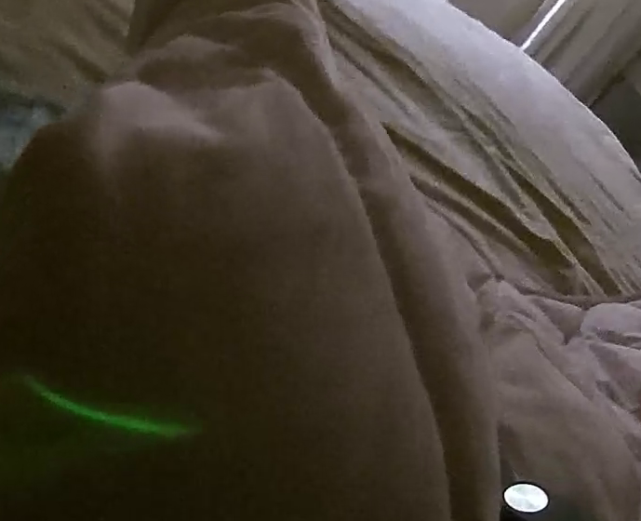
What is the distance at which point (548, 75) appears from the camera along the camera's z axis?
1419 mm

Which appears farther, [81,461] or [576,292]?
[576,292]

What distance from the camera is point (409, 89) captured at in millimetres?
699

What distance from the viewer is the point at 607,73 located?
245.1 cm

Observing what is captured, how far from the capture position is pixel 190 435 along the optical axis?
61mm

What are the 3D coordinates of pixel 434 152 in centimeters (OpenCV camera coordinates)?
(12.3, -11.7, 60.5)

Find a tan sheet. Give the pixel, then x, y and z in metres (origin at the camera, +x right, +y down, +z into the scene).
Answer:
[408, 70], at (0.121, -0.260, 0.747)

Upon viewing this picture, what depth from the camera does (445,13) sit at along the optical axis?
123.8cm

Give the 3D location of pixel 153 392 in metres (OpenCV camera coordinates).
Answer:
(-0.019, 0.015, 0.062)

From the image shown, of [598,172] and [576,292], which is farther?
[598,172]

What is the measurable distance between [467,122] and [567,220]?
0.186m

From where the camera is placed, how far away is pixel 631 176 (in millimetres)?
1226

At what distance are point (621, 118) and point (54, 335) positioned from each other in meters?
2.958

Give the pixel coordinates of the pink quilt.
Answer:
(204,367)

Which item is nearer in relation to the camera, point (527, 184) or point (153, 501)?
point (153, 501)

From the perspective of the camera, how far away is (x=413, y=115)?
64.3 cm

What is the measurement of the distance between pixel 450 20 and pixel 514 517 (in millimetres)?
1289

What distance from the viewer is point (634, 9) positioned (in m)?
2.201

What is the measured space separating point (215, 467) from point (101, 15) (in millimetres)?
479
